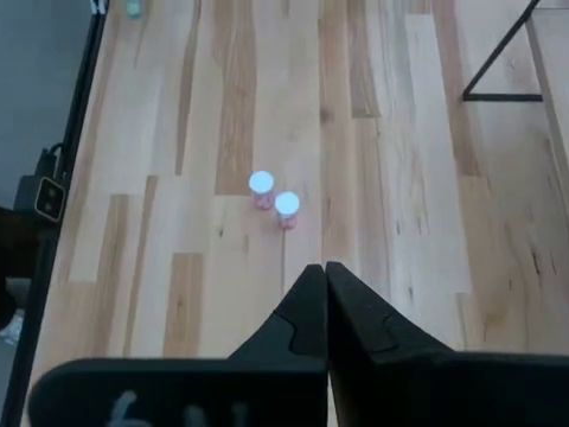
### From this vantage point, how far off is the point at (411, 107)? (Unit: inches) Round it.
21 in

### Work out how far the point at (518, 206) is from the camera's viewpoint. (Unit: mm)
479 mm

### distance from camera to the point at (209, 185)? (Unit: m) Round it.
0.49 m

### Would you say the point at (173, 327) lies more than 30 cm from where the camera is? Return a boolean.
true

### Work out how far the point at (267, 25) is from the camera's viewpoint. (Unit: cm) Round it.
57 cm

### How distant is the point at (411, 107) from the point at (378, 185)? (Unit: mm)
128 mm

